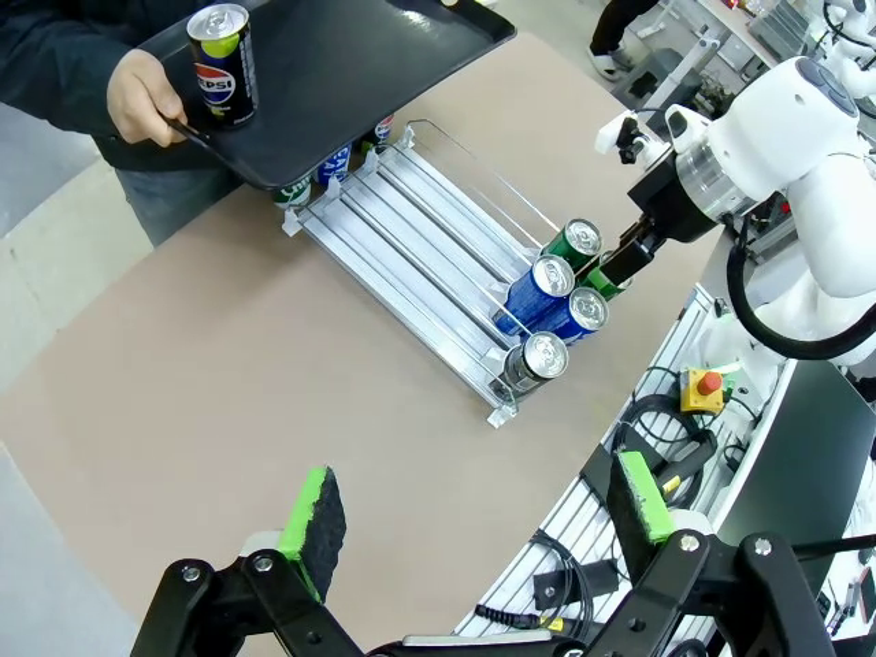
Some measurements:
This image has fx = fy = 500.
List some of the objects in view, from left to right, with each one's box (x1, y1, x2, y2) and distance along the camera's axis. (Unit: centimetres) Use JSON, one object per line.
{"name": "black soda can", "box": [188, 4, 257, 127], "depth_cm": 34.3}
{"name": "green soda can", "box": [272, 174, 312, 209], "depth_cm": 60.3}
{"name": "metal wire can rack", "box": [285, 120, 560, 427], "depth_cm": 67.4}
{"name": "blue soda can", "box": [313, 144, 352, 186], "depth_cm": 62.6}
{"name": "black soda can", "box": [356, 114, 394, 155], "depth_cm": 65.8}
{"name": "blue soda can", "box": [493, 255, 575, 335], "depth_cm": 53.5}
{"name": "blue soda can", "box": [531, 287, 609, 345], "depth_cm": 53.3}
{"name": "green soda can", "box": [542, 219, 602, 271], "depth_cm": 56.3}
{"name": "green soda can", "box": [579, 250, 634, 301], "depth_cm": 55.0}

